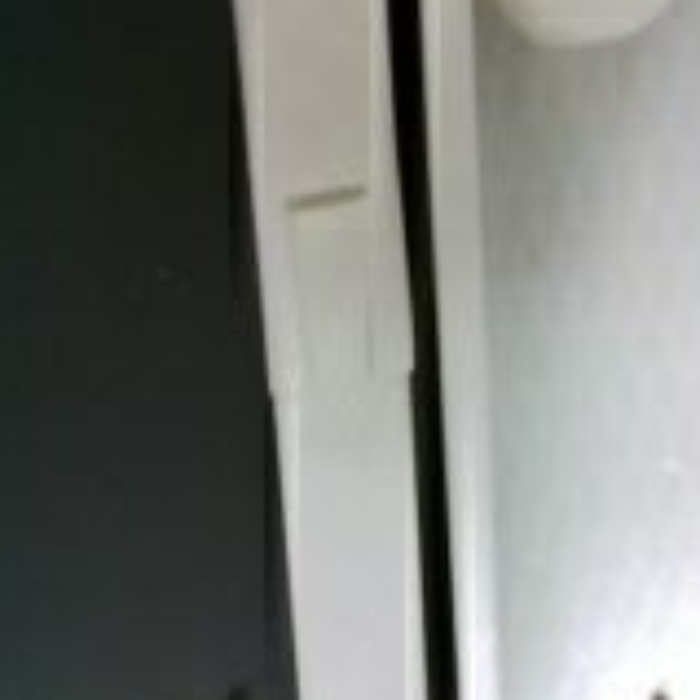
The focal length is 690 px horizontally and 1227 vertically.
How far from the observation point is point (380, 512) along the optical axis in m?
0.104

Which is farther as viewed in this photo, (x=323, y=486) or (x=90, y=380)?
(x=90, y=380)

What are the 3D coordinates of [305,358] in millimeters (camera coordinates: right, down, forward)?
(-6, 1, 101)

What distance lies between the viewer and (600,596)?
0.129m

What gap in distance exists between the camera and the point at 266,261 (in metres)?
0.099

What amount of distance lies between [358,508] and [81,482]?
0.060m

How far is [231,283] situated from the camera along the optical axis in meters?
0.127

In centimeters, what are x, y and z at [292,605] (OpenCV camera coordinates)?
(-0.9, 2.2, 10.7)

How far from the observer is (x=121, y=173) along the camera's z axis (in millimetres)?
126

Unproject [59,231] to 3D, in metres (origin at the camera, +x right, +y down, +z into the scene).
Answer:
(-0.051, -0.012, 0.129)

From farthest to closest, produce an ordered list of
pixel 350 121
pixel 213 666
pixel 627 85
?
pixel 213 666, pixel 627 85, pixel 350 121

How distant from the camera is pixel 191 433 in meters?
0.132

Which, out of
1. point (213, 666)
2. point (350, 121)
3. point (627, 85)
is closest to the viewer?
point (350, 121)

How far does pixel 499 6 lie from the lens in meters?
0.115

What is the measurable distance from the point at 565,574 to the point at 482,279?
3.6 cm

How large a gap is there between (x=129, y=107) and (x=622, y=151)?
8.5 centimetres

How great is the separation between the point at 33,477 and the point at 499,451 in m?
0.087

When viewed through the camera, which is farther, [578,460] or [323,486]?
[578,460]

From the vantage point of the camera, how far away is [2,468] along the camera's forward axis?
0.445ft

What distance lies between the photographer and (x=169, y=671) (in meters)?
0.139

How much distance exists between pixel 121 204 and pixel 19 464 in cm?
3.5
